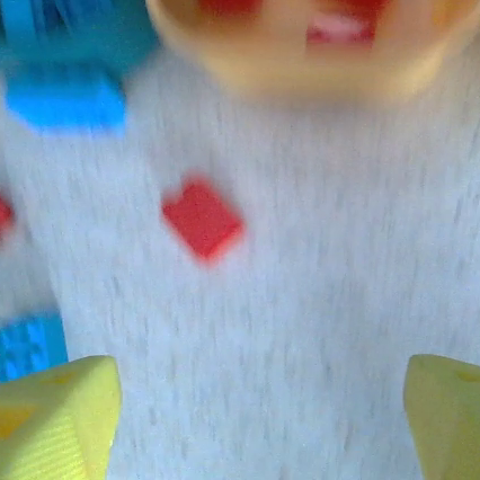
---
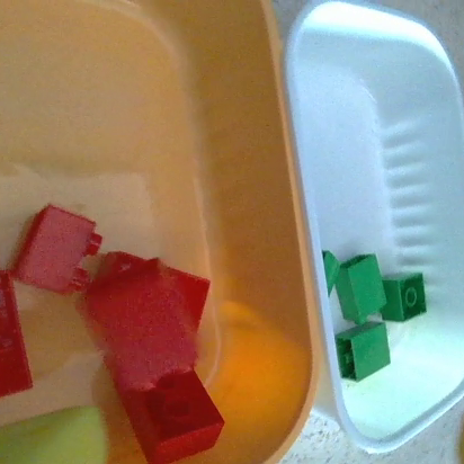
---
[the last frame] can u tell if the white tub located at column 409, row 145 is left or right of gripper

Right, that's it.

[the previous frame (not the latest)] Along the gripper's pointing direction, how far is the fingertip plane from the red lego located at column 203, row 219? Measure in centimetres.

14.6 cm ahead.

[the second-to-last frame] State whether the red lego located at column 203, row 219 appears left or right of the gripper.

left

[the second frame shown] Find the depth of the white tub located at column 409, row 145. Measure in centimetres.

Roughly 32.9 cm.

